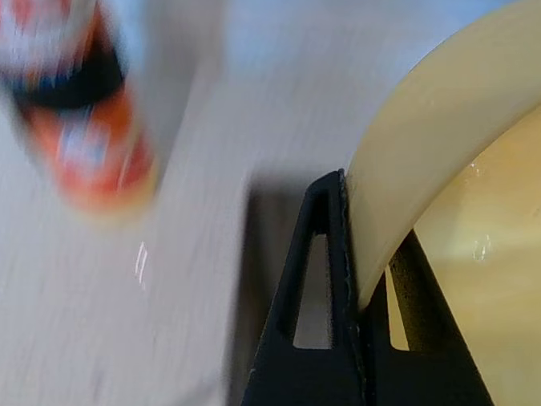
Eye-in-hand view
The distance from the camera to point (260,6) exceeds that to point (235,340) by 0.087 m.
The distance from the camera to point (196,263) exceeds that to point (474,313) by 0.142 m.
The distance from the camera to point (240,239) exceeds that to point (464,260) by 0.147 m.
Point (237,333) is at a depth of 0.282 m.
